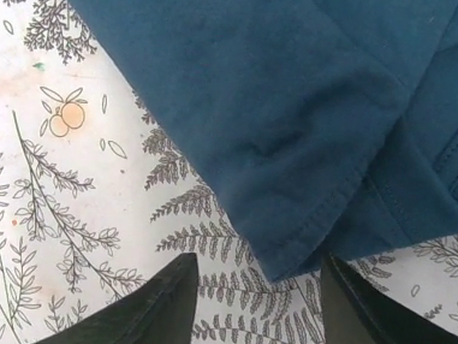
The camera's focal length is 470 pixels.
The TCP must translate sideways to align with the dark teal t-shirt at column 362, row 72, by 34 millimetres right.
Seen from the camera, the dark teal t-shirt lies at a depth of 155 millimetres.
